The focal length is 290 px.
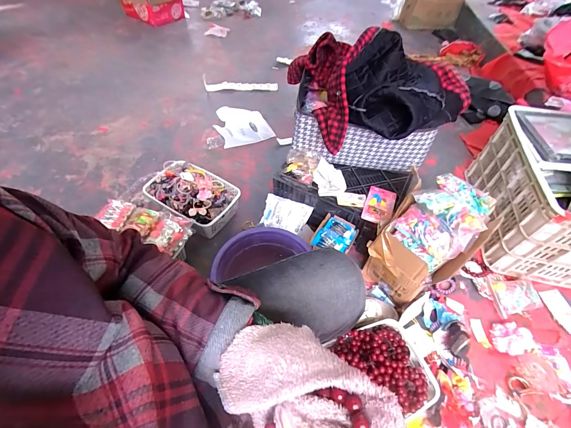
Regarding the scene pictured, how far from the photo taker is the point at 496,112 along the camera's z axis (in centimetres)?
141.4

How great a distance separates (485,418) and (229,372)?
746 mm

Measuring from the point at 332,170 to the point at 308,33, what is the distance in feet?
5.368

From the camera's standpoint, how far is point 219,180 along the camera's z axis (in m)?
1.021

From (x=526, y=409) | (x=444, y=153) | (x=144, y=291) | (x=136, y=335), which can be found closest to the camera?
(x=136, y=335)

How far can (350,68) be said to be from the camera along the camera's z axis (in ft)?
2.360

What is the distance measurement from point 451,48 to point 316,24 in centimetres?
91.7

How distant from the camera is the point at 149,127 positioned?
140.1cm

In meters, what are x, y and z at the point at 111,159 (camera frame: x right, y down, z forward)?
(-0.738, -0.230, 1.212)

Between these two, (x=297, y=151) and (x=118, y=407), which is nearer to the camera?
(x=118, y=407)

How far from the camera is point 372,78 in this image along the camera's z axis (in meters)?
0.727

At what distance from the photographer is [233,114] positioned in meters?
1.349

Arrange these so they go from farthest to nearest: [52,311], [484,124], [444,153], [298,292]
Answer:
[484,124]
[444,153]
[298,292]
[52,311]

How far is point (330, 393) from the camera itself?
0.856 feet

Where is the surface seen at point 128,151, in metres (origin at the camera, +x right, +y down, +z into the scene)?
(-0.726, -0.288, 1.320)

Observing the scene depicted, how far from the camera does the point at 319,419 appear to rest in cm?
25.4

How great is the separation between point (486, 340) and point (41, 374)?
38.67 inches

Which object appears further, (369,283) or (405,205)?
(369,283)

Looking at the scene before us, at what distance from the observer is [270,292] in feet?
1.274

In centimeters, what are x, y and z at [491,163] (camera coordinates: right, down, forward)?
(74.4, -18.2, 103.6)

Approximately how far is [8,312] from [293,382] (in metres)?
0.206

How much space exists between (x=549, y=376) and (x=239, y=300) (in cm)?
90.6

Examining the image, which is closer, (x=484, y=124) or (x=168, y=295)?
(x=168, y=295)
